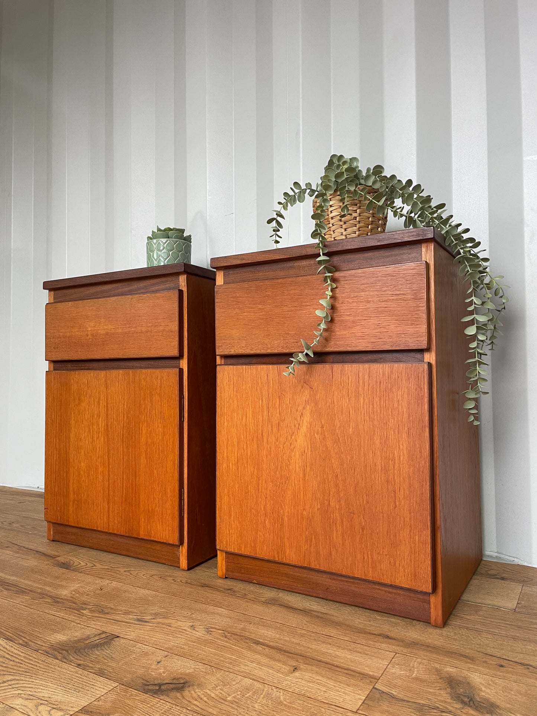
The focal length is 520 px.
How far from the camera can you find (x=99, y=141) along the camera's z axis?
2.07 metres

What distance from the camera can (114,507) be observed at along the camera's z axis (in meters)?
1.33

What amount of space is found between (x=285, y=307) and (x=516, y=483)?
0.74m

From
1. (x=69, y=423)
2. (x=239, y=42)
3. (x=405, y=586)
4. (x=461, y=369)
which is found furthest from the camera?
(x=239, y=42)

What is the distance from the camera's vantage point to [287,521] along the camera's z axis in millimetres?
1071

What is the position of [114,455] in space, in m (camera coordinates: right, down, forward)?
(-0.40, 0.25, 1.34)

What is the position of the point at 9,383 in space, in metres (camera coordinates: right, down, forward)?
(-1.16, 0.11, 2.31)

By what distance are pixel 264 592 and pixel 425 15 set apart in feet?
4.99

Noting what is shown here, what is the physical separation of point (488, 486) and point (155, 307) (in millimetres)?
951

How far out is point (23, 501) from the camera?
1.99m

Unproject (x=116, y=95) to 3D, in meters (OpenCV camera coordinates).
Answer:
(-0.59, -1.03, 2.02)

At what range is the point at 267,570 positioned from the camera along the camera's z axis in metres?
1.12

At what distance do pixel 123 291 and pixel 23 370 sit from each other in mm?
1172

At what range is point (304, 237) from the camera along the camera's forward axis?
1.59 meters

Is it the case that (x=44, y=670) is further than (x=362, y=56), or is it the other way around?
(x=362, y=56)

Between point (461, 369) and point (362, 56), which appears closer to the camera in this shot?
point (461, 369)

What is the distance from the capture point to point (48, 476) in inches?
57.7

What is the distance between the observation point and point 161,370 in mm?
1271

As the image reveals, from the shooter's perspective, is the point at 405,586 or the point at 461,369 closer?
the point at 405,586

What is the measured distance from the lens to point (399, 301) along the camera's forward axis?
3.09 feet

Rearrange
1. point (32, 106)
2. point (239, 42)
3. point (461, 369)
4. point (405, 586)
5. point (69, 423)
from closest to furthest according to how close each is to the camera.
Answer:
point (405, 586)
point (461, 369)
point (69, 423)
point (239, 42)
point (32, 106)

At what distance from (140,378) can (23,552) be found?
1.89ft

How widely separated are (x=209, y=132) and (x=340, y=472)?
132cm
